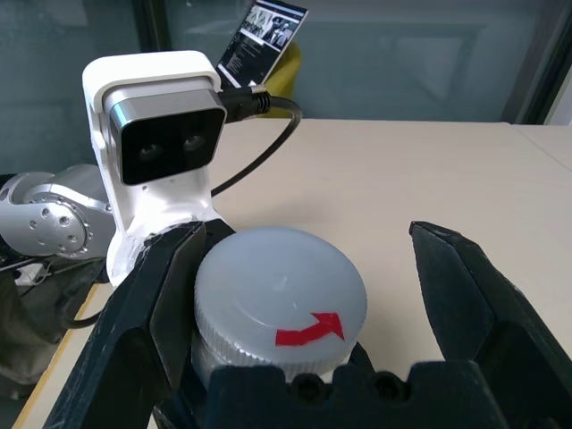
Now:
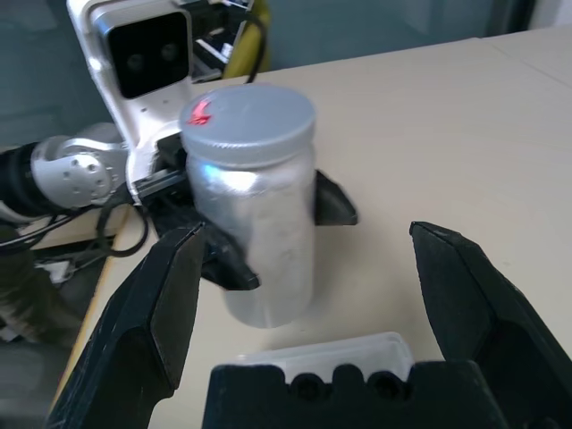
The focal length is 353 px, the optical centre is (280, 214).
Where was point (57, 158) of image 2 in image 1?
[25, 203]
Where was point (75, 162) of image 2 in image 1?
[46, 211]
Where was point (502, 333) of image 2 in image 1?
on the gripper
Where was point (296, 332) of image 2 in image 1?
out of view
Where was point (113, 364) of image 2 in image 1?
on the gripper
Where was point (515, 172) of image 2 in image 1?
[544, 290]
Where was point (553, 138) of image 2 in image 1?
out of view
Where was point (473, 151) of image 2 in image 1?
[497, 253]
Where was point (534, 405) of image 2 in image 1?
on the gripper
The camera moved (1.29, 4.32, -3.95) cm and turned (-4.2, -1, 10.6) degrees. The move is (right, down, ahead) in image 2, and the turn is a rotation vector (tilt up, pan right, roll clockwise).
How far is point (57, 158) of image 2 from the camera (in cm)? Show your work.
In image 1: (25, 203)
Lens distortion: small
Corrected for the turn = (25, 203) rotated by (4.2, 1, -10.6) degrees = (34, 224)
Disparity in y = 224 - 158 = 66 px
Pixels from centre = 224 - 214 = 10 px
Depth = (focal length * move down - pixels from centre * move ahead) / disparity = (353 * 4.32 - 10 * (-3.95)) / 66 = (1524.96 - (-39.5)) / 66 = 1564.46 / 66 = 23.7 cm
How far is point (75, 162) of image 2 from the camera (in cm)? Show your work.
In image 1: (46, 211)
Lens distortion: small
Corrected for the turn = (46, 211) rotated by (4.2, 1, -10.6) degrees = (56, 227)
Disparity in y = 227 - 162 = 65 px
Pixels from centre = 227 - 214 = 13 px
Depth = (focal length * move down - pixels from centre * move ahead) / disparity = (353 * 4.32 - 13 * (-3.95)) / 65 = (1524.96 - (-51.35)) / 65 = 1576.31 / 65 = 24.3 cm
